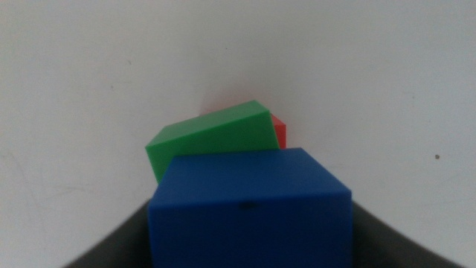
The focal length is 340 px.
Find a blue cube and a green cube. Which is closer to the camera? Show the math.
Blue cube: pixel (249, 212), depth ≈ 9.1 cm
Green cube: pixel (212, 138), depth ≈ 13.0 cm
Depths: 9.1 < 13.0
Closer: blue cube
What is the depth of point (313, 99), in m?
0.23
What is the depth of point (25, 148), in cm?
21.7
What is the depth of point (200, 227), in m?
0.09
